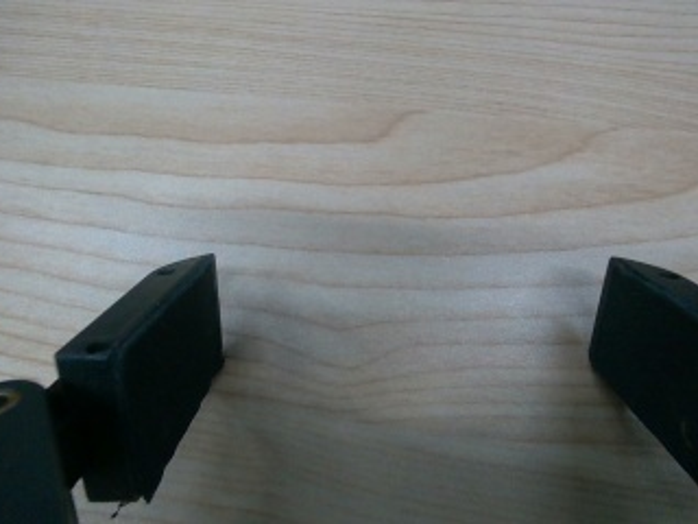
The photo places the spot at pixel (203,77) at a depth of 14.2 cm.
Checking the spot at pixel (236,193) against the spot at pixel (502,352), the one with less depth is the spot at pixel (502,352).
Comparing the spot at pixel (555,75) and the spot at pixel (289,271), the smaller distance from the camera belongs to the spot at pixel (289,271).
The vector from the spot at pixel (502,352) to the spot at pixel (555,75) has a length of 8.9 cm.
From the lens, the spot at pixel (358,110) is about 13.5 cm away.
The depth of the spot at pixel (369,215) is 11.8 cm.
